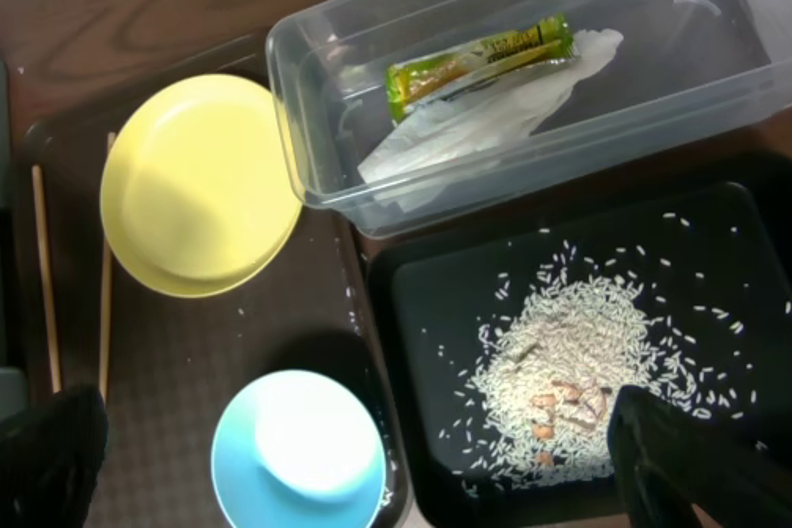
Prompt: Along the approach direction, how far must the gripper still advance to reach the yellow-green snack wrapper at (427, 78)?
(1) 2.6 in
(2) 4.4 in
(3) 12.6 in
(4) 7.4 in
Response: (3) 12.6 in

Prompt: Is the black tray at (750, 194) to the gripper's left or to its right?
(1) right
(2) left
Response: (1) right

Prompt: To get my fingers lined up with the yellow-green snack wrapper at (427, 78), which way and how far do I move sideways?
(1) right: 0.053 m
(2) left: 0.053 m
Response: (1) right: 0.053 m

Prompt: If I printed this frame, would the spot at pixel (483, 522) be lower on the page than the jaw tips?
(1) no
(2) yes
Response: (2) yes

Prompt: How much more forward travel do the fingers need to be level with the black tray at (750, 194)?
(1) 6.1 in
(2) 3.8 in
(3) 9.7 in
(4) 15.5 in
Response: (3) 9.7 in

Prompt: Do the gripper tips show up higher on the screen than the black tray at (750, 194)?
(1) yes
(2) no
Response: (2) no

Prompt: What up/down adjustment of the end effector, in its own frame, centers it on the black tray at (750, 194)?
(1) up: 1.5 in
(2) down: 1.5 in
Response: (2) down: 1.5 in

